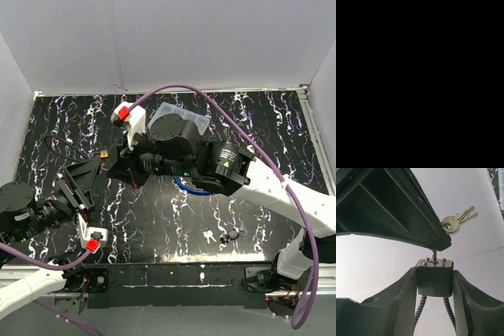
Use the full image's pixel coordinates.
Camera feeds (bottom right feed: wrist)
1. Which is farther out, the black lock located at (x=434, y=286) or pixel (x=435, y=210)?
Pixel (x=435, y=210)
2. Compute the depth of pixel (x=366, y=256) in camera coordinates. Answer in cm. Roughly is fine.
77 centimetres
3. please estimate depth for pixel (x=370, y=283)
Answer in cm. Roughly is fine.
77 centimetres
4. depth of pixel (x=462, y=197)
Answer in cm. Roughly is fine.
76 centimetres
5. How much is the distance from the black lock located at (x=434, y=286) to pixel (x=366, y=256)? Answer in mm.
695 millimetres
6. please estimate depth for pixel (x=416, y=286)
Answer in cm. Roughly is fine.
13 centimetres
